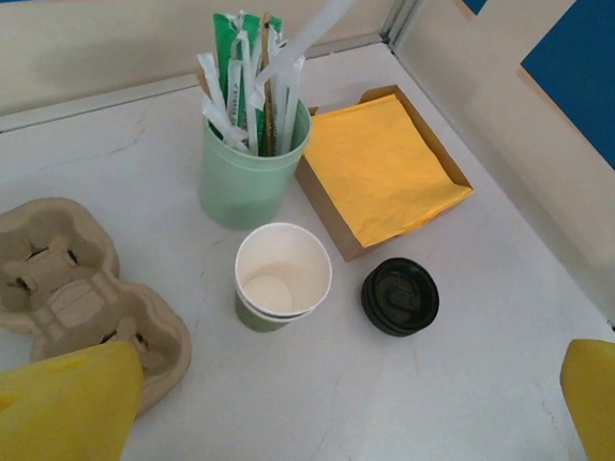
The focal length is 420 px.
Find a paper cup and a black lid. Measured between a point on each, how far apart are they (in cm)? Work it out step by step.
Paper cup: at (282, 271), depth ≈ 46.5 cm
Black lid: at (400, 295), depth ≈ 50.9 cm
Difference across the image ≈ 14.0 cm
Depth difference = 50.9 - 46.5 = 4.4 cm
Straight-line distance = sqrt(difference across the image^2 + depth difference^2) = sqrt(14.0^2 + 4.4^2) = 14.7 cm
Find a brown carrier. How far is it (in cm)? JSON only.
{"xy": [75, 293], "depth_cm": 35.5}
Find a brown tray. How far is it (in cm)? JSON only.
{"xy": [327, 216], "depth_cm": 54.0}
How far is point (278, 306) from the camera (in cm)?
46.8
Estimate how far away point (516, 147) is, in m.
0.728
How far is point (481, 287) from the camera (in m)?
0.593
